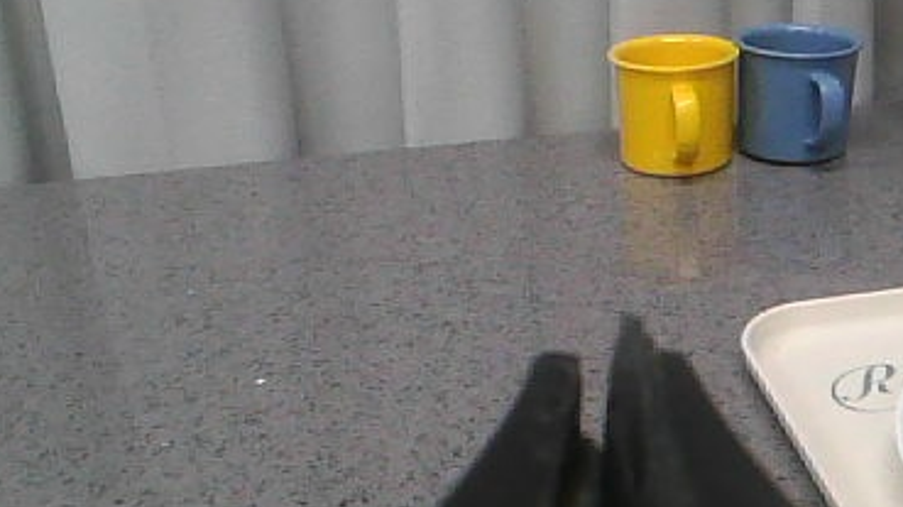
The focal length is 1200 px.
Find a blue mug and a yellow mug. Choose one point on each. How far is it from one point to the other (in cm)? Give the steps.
Blue mug: at (796, 69), depth ≈ 67.9 cm
Yellow mug: at (676, 77), depth ≈ 66.5 cm
Gap in the image plane ≈ 6.9 cm
Depth gap = 67.9 − 66.5 = 1.4 cm
Total distance = √(gap in the image plane² + depth gap²) = √(6.9² + 1.4²) = 7.0 cm
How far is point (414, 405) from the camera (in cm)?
46.9
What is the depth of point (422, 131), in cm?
76.4
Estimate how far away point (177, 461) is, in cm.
43.9
